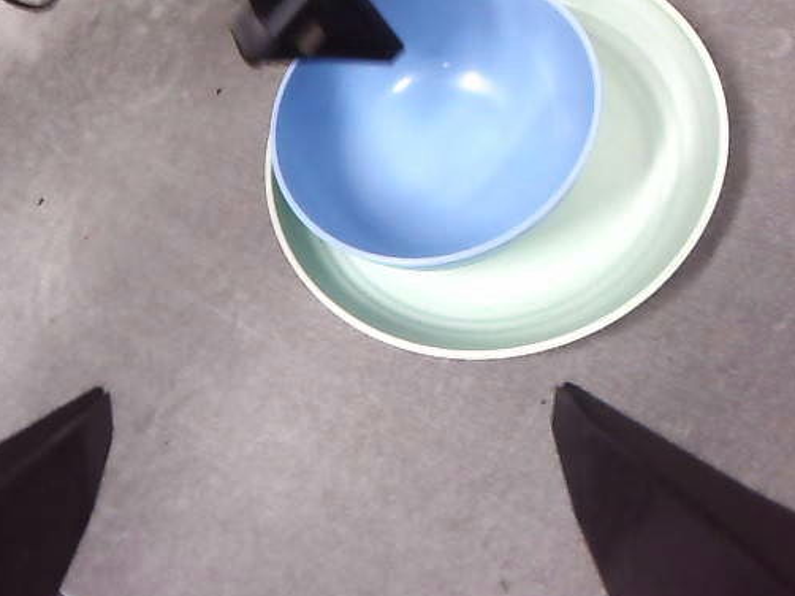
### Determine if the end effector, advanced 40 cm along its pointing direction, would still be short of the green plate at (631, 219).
no

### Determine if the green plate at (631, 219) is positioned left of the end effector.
no

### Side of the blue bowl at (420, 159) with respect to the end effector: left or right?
right

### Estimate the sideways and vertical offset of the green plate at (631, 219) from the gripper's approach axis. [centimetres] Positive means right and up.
[12.6, -3.1]

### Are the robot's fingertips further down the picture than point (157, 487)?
no

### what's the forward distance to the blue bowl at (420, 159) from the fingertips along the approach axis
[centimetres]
23.5

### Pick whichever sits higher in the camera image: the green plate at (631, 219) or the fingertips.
the green plate at (631, 219)

